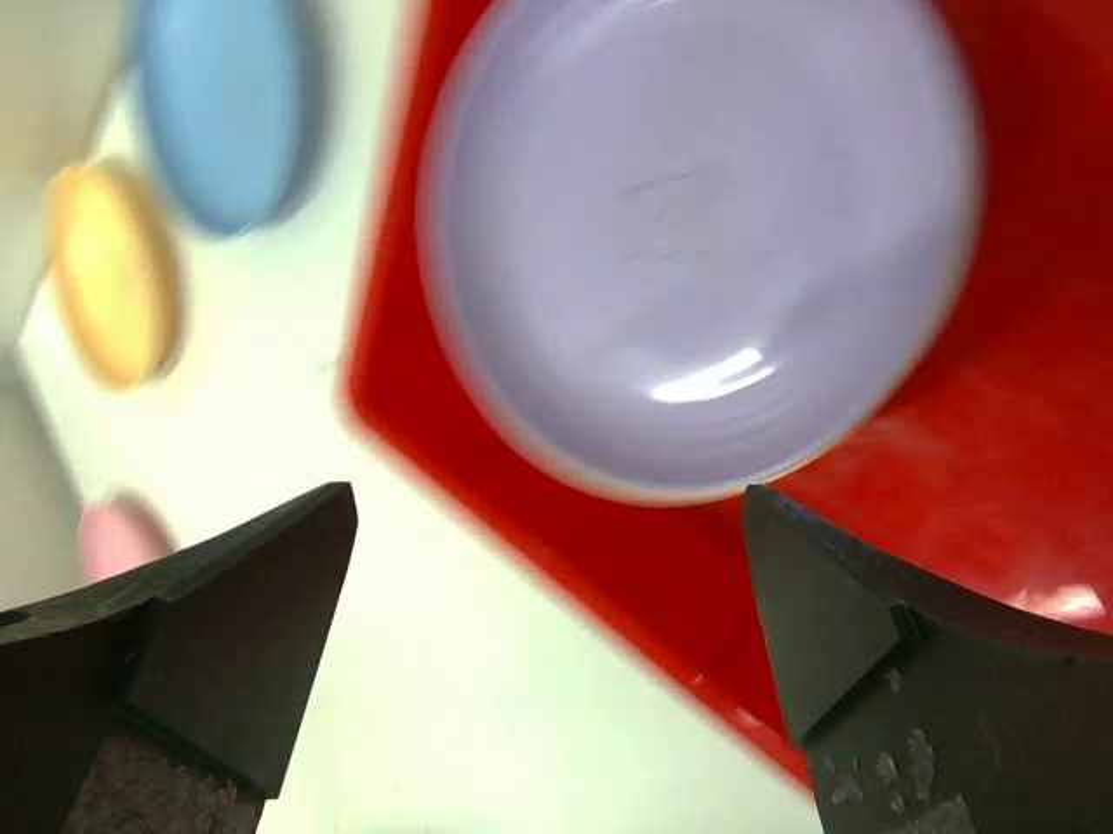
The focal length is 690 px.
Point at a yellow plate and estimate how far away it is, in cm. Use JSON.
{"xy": [110, 247], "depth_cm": 63.1}
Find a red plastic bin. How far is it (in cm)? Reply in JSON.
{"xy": [979, 476], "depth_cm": 25.2}
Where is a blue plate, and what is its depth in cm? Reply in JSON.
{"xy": [230, 94], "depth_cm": 47.3}
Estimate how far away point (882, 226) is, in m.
0.227
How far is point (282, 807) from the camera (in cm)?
66.9
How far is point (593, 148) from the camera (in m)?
0.266
